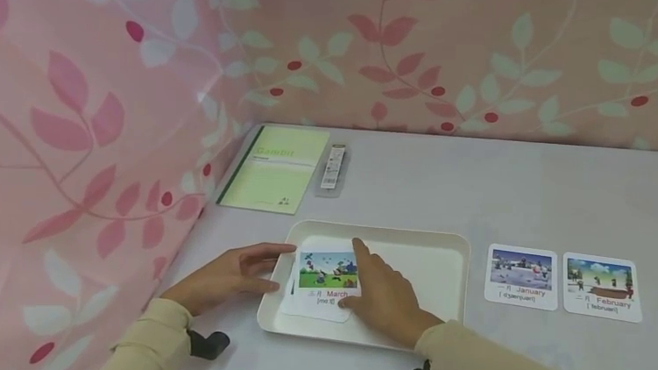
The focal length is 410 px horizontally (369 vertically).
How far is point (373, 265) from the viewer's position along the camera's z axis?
0.52m

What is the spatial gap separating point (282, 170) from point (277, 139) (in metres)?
0.09

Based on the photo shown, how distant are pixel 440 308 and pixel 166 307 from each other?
33.5 centimetres

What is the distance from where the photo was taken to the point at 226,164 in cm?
80.5

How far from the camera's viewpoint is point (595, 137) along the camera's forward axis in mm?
658

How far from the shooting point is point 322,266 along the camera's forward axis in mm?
592

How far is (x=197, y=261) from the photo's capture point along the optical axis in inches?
26.52

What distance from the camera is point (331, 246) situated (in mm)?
600

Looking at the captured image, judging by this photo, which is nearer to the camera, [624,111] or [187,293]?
[187,293]

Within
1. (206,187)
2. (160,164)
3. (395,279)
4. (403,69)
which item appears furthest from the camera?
(206,187)

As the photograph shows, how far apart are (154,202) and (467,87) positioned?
514 mm

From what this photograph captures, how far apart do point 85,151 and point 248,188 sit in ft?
1.05

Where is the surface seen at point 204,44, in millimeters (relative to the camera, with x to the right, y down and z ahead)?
(-162, -207, 589)

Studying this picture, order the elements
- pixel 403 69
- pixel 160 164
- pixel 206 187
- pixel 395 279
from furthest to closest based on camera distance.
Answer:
pixel 206 187
pixel 403 69
pixel 160 164
pixel 395 279

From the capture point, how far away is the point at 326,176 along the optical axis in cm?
72.0

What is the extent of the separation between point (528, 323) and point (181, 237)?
52.9 cm

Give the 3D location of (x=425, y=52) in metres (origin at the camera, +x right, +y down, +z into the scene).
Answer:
(0.142, -0.218, 0.594)

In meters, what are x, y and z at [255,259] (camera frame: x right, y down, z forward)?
(-0.102, 0.118, 0.613)

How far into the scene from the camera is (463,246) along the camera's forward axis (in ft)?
1.88

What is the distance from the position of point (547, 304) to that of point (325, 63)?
1.754 ft

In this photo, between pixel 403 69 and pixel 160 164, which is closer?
pixel 160 164

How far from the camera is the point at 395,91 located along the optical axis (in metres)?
0.69
